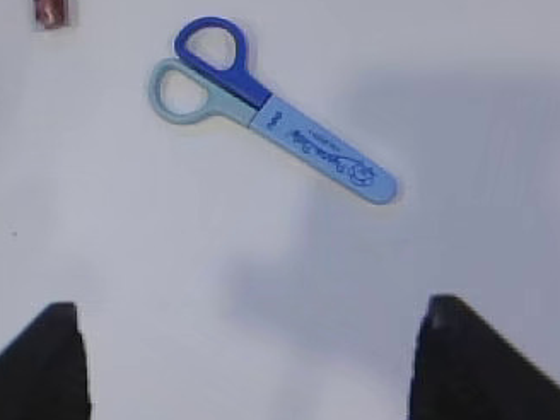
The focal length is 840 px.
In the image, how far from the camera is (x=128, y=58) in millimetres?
387

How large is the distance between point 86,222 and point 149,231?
3.0 centimetres

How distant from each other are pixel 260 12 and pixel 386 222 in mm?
114

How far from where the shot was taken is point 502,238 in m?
0.340

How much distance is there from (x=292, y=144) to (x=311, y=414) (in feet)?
0.360

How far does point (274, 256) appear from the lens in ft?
1.164

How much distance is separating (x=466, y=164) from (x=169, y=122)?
0.132 metres

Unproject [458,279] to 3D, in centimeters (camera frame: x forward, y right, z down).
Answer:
(34.0, 7.1, 2.7)

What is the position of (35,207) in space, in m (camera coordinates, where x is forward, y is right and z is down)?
(0.379, -0.112, -0.001)

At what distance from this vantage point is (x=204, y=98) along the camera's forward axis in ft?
1.230

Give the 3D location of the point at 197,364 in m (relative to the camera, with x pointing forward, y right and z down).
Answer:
(0.351, -0.034, 0.064)

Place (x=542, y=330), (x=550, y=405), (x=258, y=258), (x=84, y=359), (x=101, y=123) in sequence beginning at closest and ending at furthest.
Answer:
(x=550, y=405), (x=84, y=359), (x=542, y=330), (x=258, y=258), (x=101, y=123)

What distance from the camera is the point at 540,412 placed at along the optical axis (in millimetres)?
88

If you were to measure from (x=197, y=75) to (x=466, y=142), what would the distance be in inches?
4.78

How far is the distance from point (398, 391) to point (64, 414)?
245mm

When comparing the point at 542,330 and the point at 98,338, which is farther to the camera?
the point at 98,338

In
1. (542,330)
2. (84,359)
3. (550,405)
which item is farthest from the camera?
(542,330)

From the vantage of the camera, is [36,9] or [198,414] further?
[36,9]

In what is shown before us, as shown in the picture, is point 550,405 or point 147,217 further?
point 147,217

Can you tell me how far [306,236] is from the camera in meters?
0.354

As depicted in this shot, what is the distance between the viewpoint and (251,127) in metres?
0.362

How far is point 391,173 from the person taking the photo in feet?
1.160

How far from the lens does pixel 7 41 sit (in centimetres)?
40.1
